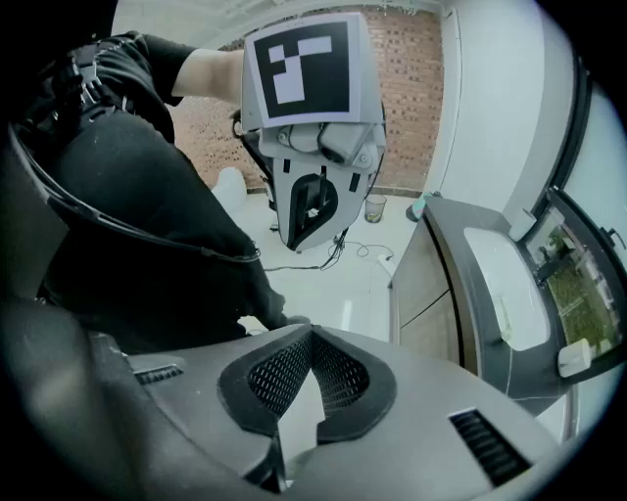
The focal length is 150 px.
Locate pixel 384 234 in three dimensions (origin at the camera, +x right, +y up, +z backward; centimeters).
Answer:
(104.9, 21.3, -199.0)

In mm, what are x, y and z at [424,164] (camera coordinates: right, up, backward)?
(1957, 1458, -1985)

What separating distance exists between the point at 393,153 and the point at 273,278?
2.715m

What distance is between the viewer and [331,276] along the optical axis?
66.35 inches

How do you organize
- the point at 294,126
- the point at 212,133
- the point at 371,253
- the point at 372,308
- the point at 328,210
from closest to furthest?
1. the point at 294,126
2. the point at 328,210
3. the point at 372,308
4. the point at 371,253
5. the point at 212,133

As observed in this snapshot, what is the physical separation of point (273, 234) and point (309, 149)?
2.351 m

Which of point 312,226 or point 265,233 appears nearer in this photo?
point 312,226

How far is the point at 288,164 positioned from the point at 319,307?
4.957 feet

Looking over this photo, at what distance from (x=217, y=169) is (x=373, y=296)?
4.104 m

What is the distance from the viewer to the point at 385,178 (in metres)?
2.431

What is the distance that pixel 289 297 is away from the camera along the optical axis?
5.197 ft

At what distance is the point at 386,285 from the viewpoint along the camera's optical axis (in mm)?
1481

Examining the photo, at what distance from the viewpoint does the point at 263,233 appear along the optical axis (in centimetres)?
241.5

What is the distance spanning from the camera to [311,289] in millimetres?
1620

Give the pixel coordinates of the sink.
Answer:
[508,263]

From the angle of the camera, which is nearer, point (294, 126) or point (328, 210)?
point (294, 126)

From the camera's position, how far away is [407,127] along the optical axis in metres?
1.675

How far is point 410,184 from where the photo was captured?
7.660 ft
